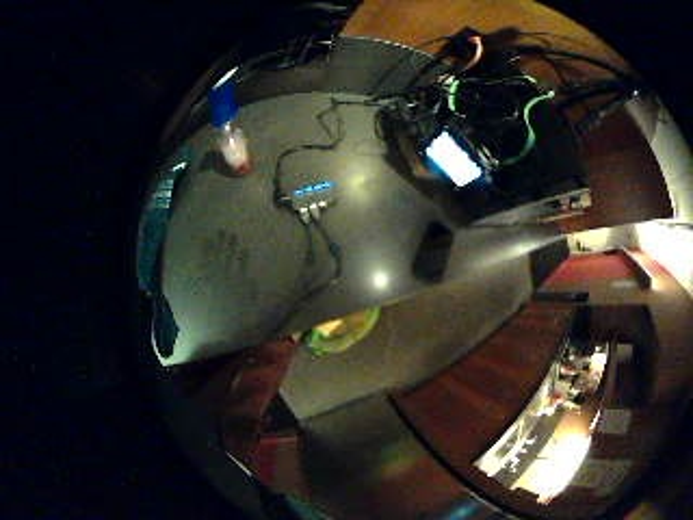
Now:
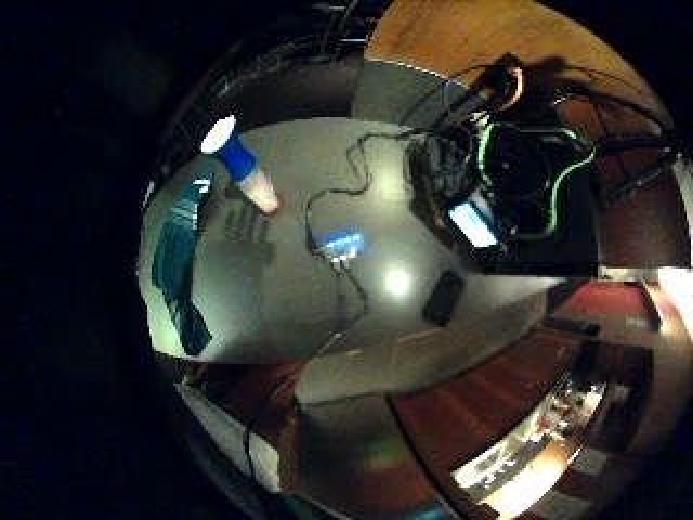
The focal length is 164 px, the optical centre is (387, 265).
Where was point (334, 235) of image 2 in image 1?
[303, 185]
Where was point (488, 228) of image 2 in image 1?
[469, 157]
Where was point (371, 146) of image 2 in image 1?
[342, 111]
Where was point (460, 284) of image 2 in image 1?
[448, 234]
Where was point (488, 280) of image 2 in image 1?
[475, 233]
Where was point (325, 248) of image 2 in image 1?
[293, 196]
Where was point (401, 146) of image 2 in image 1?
[372, 111]
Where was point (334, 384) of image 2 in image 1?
[328, 388]
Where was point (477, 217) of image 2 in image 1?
[457, 146]
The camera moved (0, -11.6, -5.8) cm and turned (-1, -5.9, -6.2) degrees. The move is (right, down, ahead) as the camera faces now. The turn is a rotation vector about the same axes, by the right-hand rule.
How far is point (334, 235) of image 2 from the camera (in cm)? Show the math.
Same point in image 1: (303, 185)
Lens distortion: too large to triangulate
Depth ≈ 37.4 cm
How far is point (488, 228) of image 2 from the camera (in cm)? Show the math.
Same point in image 1: (469, 157)
Lens distortion: too large to triangulate
Depth ≈ 27.5 cm
